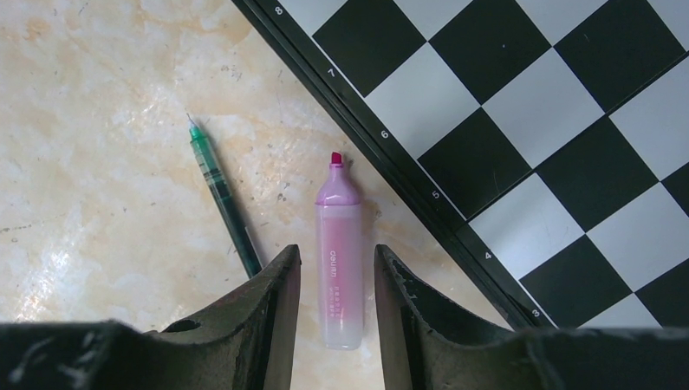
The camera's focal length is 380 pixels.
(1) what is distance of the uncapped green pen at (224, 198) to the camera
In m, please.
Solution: 0.20 m from the camera.
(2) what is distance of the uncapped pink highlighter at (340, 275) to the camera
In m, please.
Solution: 0.19 m from the camera.
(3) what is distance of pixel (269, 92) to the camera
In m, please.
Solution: 0.19 m from the camera.
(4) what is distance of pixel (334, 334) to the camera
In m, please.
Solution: 0.19 m from the camera.
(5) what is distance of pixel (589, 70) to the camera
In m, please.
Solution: 0.15 m from the camera.
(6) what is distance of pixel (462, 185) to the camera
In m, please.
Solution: 0.17 m from the camera.
